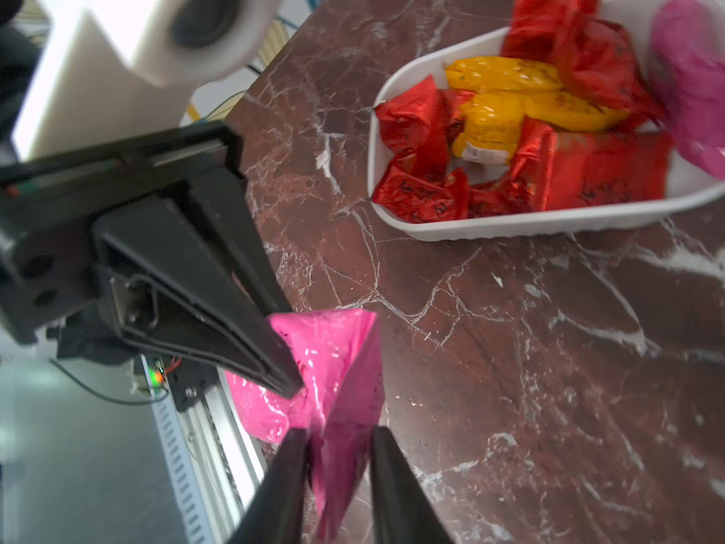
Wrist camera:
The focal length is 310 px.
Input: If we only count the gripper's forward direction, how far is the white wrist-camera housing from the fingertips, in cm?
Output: Approximately 1.7 cm
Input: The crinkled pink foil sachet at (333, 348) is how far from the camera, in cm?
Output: Approximately 9.4 cm
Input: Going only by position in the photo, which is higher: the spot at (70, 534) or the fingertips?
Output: The fingertips
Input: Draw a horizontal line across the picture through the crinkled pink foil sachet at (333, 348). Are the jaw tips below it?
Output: Yes
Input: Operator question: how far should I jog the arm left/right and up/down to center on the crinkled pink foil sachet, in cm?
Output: 0.2 cm left, 2.5 cm up
